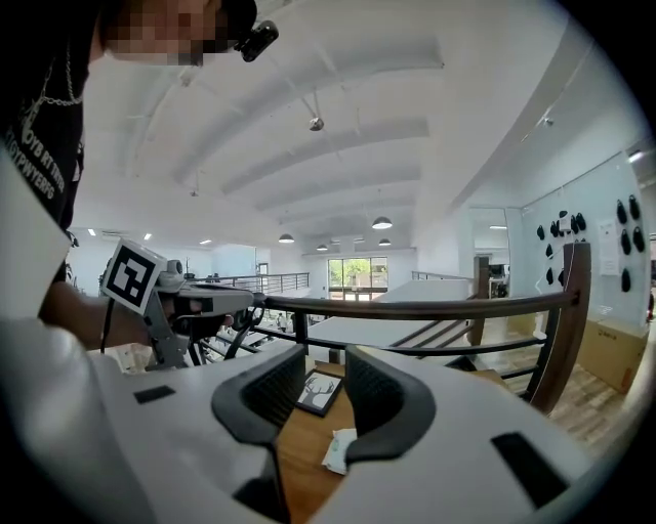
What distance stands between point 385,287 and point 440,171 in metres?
4.571

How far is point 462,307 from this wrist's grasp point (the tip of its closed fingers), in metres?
0.700

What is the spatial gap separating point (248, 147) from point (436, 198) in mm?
4046

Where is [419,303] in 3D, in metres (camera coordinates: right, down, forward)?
(0.388, 0.150, 0.590)

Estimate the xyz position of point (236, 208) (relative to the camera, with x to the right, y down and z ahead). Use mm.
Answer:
(-3160, -2076, 4743)

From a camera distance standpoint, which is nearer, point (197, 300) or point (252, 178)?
point (197, 300)

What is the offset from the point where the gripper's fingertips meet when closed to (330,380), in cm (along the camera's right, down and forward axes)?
(1.9, 38.4, 42.1)

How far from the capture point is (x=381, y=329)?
2036 mm

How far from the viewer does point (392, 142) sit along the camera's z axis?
251.1cm

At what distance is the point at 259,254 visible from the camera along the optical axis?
576.9 centimetres

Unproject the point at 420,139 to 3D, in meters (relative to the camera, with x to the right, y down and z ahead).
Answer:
(1.843, -2.543, 2.273)

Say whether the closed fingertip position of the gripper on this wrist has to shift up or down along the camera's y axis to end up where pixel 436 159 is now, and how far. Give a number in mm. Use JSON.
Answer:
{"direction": "up", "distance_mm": 2062}

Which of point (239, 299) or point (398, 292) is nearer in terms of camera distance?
point (239, 299)

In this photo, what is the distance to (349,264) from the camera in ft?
21.329

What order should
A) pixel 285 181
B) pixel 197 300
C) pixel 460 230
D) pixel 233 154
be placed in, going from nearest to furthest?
pixel 197 300
pixel 460 230
pixel 233 154
pixel 285 181

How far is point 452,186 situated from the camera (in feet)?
6.092

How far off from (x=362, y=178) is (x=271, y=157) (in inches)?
94.17

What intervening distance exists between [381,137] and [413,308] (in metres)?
3.354

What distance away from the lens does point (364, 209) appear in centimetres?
519.4

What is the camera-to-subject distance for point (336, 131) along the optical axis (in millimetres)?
2411

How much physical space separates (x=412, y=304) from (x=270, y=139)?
11.836 feet

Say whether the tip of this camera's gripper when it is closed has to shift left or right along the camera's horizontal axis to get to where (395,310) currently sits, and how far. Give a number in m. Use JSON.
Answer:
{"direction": "right", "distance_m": 0.292}

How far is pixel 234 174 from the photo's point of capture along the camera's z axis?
11.116 feet

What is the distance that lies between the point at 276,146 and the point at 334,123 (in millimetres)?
1297

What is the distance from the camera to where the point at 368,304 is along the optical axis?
664mm

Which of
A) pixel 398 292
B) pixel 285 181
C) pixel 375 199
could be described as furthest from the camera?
pixel 375 199

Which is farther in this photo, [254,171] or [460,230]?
[254,171]
